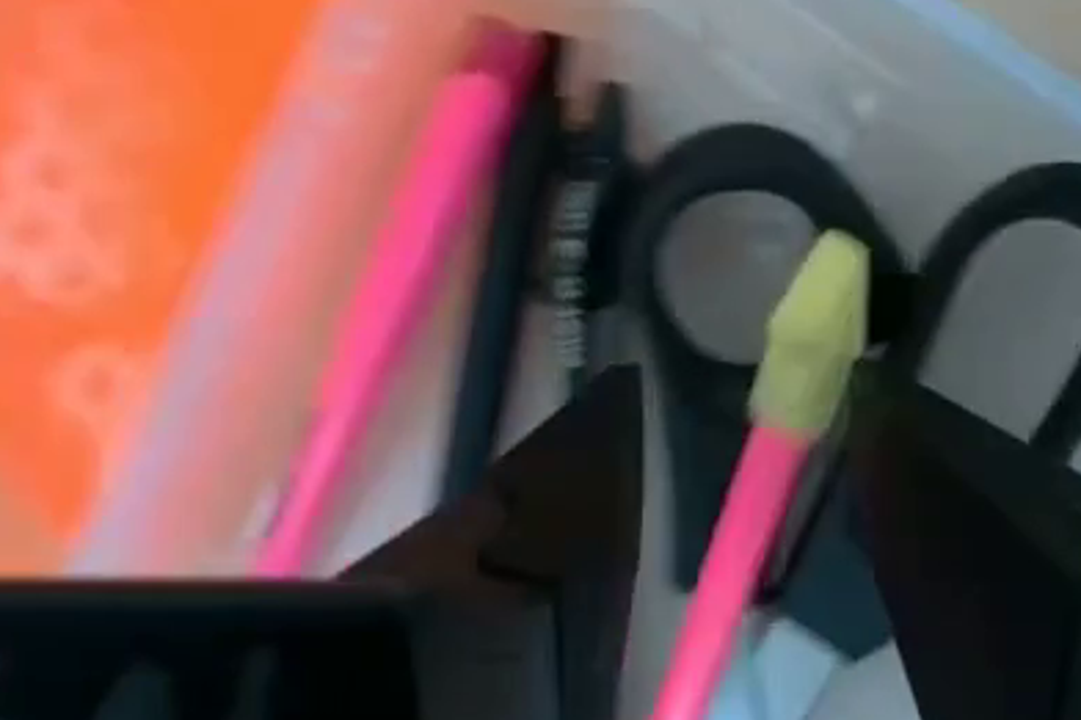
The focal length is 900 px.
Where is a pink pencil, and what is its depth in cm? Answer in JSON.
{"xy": [478, 100], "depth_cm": 13.4}
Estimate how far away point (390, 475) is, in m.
0.165
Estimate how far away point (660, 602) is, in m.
0.138
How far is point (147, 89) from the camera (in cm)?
17.7
